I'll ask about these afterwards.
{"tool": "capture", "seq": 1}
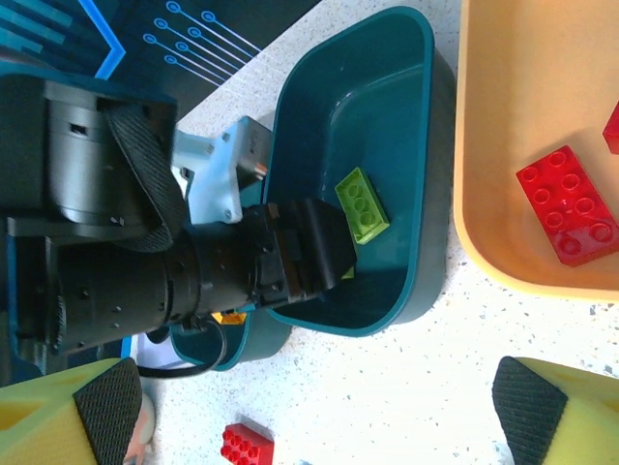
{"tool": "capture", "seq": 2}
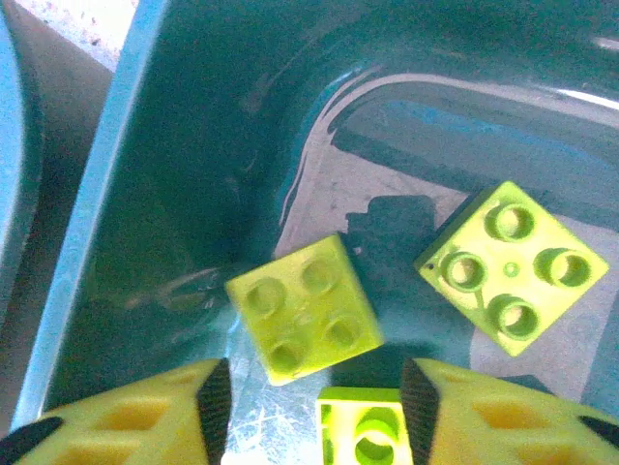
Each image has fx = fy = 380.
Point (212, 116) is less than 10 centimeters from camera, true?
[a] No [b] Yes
b
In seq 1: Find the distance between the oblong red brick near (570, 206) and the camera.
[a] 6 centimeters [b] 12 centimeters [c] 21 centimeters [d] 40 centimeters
c
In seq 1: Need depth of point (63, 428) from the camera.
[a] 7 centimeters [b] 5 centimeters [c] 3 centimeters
a
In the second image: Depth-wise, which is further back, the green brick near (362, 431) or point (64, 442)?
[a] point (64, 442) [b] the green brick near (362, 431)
b
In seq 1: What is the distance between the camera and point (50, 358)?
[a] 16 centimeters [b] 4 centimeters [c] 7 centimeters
a
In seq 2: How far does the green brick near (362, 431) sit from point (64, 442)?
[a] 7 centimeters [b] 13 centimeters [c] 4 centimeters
a
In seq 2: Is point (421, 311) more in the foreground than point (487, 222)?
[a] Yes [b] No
b
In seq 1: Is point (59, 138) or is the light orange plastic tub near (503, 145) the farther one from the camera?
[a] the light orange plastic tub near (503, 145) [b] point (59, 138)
a
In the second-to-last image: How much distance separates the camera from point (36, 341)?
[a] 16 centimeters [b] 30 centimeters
a
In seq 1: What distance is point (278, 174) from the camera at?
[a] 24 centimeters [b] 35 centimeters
b
